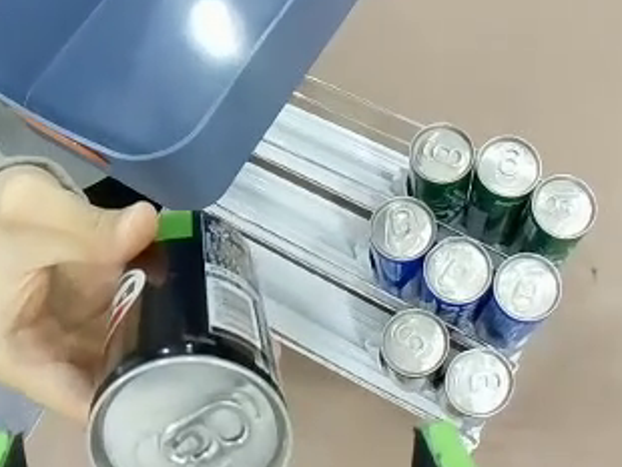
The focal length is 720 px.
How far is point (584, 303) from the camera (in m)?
0.616
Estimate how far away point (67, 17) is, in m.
0.529
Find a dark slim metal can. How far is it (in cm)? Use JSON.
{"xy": [440, 149], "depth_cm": 55.1}
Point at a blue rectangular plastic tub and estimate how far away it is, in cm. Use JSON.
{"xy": [171, 11], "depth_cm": 54.2}
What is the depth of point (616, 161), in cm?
64.9
